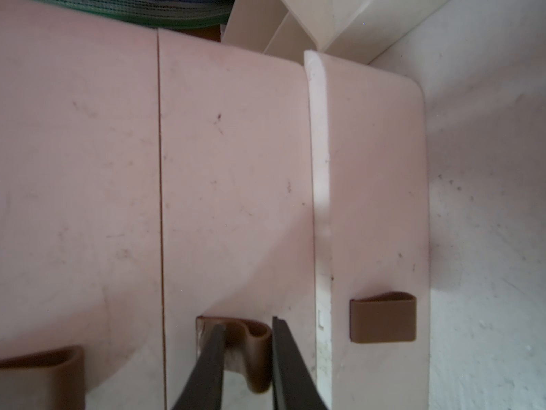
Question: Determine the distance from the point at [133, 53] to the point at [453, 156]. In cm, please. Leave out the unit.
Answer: 16.9

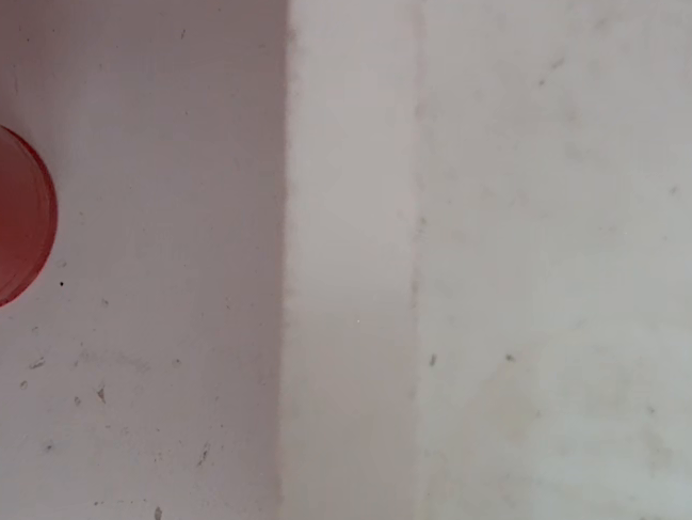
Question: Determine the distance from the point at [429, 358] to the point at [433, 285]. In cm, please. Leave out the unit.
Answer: 1.0

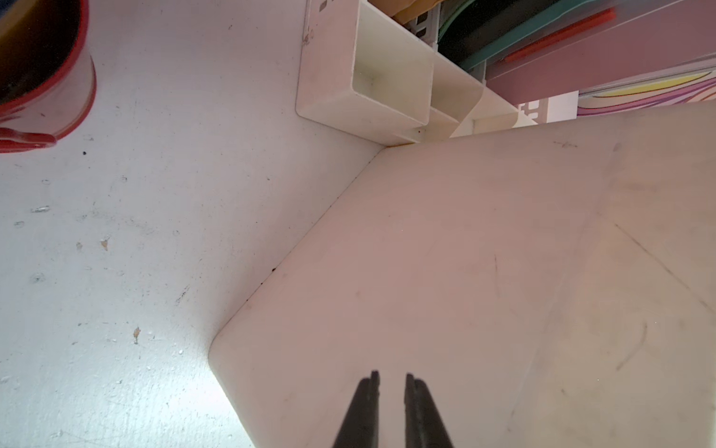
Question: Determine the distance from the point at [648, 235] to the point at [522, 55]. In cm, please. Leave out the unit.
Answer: 23.3

